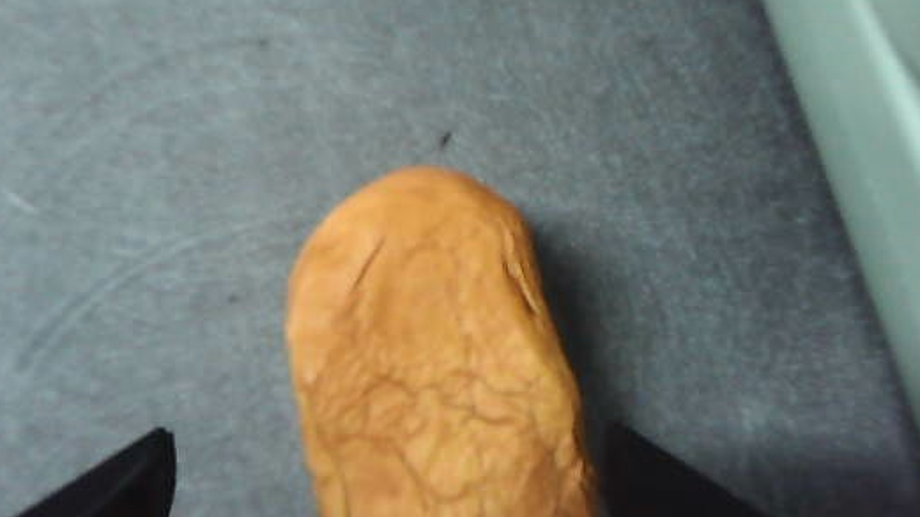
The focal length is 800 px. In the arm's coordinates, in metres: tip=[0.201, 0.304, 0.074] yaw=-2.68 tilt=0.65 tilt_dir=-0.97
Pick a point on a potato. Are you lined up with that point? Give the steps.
Potato: at (436, 424)
Going straight down, the gripper lands at: (394, 453)
Offset right in the image ≈ 0.007 m
Offset up in the image ≈ 0.004 m
Image right, in the arm's axes = (cos(yaw), sin(yaw)) = (cos(-2.68), sin(-2.68)) = (-0.895, -0.445)
Image up, in the arm's axes = (-sin(yaw), cos(yaw)) = (0.445, -0.895)
Move = offset right × image right + offset up × image up = 0.007 × (-0.895, -0.445) + 0.004 × (0.445, -0.895) = (-0.004, -0.007) m
Target = tip + move = (0.201, 0.304) + (-0.004, -0.007) = (0.197, 0.297) m
Distance to move = √((-0.004)² + (-0.007)²) = 0.008 m
Lined up (within 0.02 m)? 0.008 < 0.02, so yes
